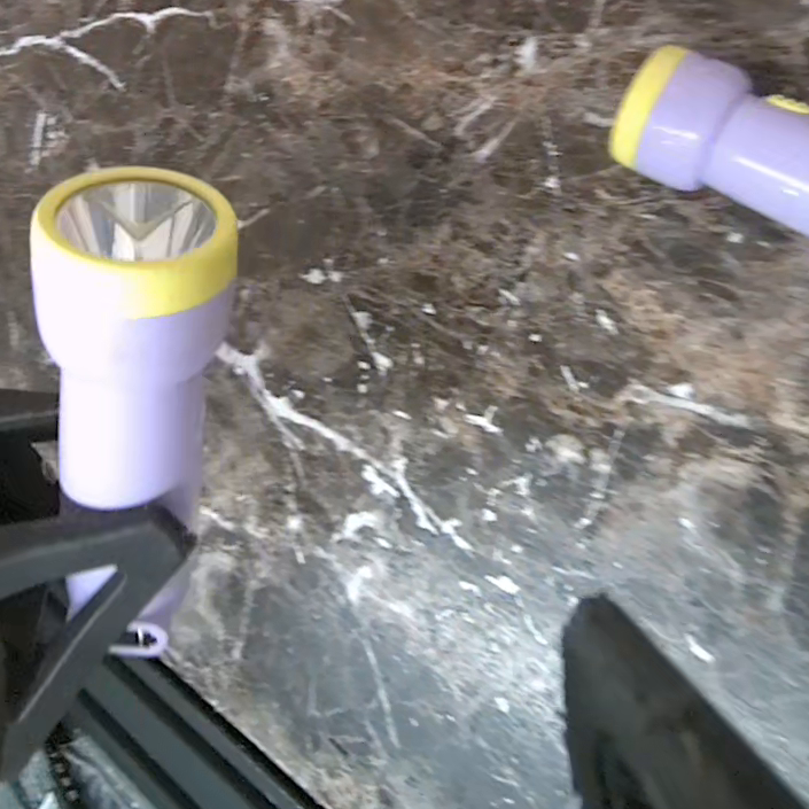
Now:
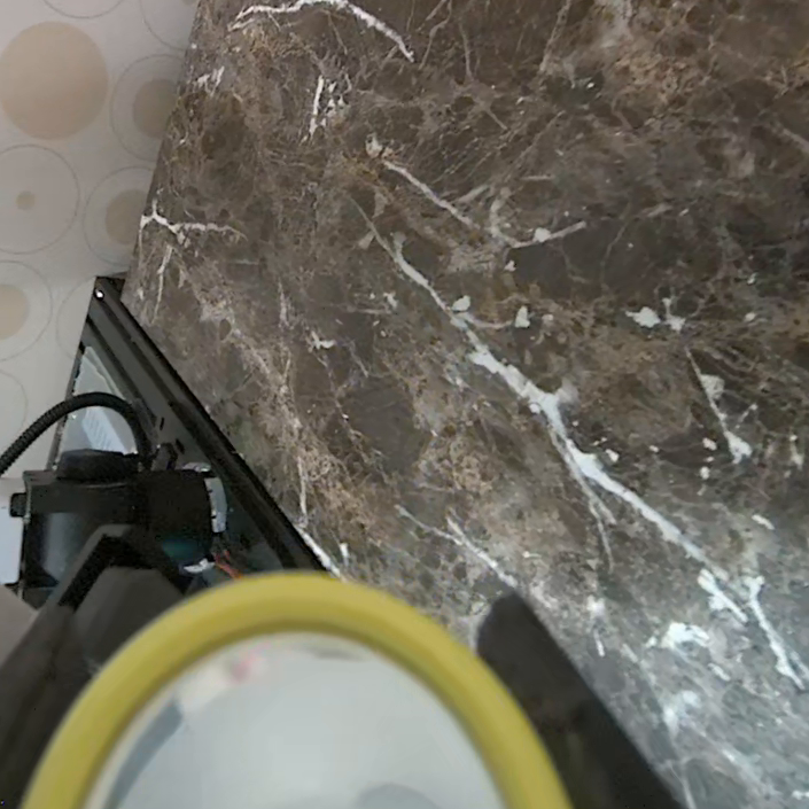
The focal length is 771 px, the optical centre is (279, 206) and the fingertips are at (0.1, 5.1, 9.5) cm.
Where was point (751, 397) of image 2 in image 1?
[387, 322]
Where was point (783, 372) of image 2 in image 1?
[405, 298]
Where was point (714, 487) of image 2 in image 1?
[369, 398]
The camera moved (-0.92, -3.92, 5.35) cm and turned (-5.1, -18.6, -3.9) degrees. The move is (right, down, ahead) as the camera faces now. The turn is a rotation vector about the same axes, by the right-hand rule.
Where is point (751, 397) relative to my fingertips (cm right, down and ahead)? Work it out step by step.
Match in image 1: (387, 322)
Lens distortion: small
Corrected for the turn = (387, 322) rotated by (5.1, 18.6, 3.9) degrees = (655, 277)
Disparity in y = 277 - 397 = -120 px
Pixels from centre = 277 - 206 = 71 px
Depth = (focal length · move down - pixels from centre · move ahead) / disparity = (771 · (-3.92) - 71 · 5.35) / (-120) = (-3022.32 - 379.85) / (-120) = -3402.17 / (-120) = 28.4 cm
Right of the camera ≈ 17.4 cm
Down from the camera ≈ 6.5 cm
Offset = (right, down, depth) - fingertips = (17.4, 6.5, 28.4) - (0.1, 5.1, 9.5) = (17.3, 1.4, 18.9) cm
Between the fingers? no
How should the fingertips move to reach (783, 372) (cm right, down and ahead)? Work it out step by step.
Match in image 1: (405, 298)
Lens distortion: small
Corrected for the turn = (405, 298) rotated by (5.1, 18.6, 3.9) degrees = (679, 253)
Disparity in y = 253 - 372 = -119 px
Pixels from centre = 253 - 206 = 47 px
Depth = (focal length · move down - pixels from centre · move ahead) / disparity = (771 · (-3.92) - 47 · 5.35) / (-119) = (-3022.32 - 251.45) / (-119) = -3273.77 / (-119) = 27.5 cm
Right of the camera ≈ 18.0 cm
Down from the camera ≈ 5.5 cm
Offset = (right, down, depth) - fingertips = (18.0, 5.5, 27.5) - (0.1, 5.1, 9.5) = (17.9, 0.4, 18.0) cm
Between the fingers? no
